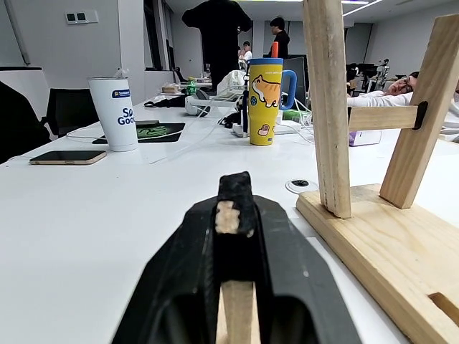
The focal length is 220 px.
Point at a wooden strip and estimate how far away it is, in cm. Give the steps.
Location: (399, 117)
Edges: (383, 107), (383, 128)
Size in the image = 128 - 107 = 21 px
True size ≈ 2.3 cm
Distance from the camera = focal length × true size / size in the image = 220 × 2.3 / 21 = 24.1 cm
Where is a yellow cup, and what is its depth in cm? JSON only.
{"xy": [267, 73], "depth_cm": 52.4}
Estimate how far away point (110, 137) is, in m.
0.541
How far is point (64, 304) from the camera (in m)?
0.184
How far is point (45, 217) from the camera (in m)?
0.298
